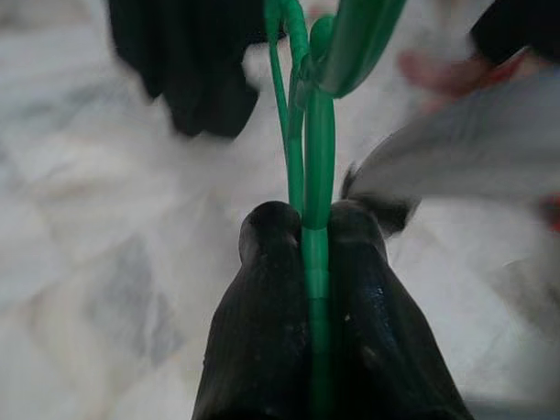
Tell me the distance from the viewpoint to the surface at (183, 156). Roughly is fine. 82 centimeters.
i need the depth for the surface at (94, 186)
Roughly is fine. 76 centimeters.
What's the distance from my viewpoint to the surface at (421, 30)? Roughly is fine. 101 centimeters.
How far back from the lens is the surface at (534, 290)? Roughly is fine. 91 centimeters.
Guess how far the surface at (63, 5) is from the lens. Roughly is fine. 84 centimeters.
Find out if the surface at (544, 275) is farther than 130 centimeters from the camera Nope.
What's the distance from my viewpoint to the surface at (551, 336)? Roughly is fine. 90 centimeters.
